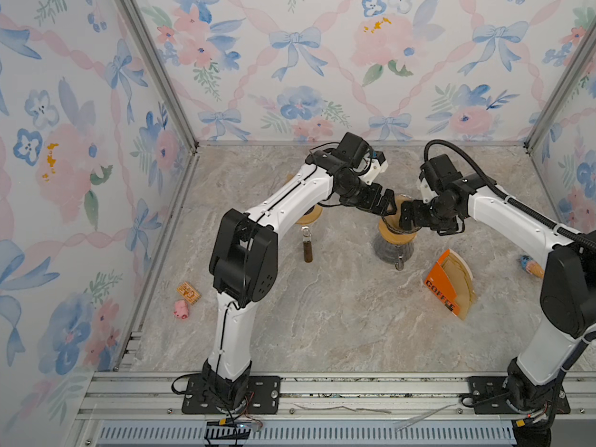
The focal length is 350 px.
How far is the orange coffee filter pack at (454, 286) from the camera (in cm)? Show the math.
Endpoints: (439, 301), (470, 271)
Real size ≈ 10.8 cm
Size in the image = √((470 − 439)² + (301 − 271)²) = 43 px
Distance from the camera = focal length × real size ÷ size in the image = 350 × 10.8 ÷ 43 = 87.9 cm
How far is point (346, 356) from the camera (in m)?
0.81
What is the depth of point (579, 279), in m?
0.48
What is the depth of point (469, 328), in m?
0.85
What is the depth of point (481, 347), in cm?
82.5
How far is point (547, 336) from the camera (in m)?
0.57
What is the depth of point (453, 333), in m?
0.85
